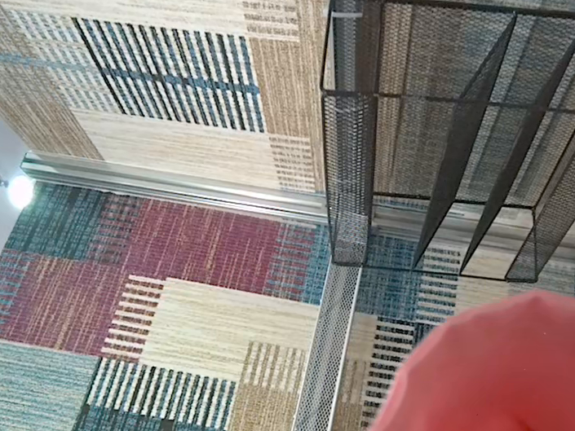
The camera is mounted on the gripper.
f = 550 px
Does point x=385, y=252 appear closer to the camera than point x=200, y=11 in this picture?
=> No.
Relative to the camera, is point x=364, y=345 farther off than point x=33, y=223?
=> No.
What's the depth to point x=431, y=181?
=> 82.3 cm.
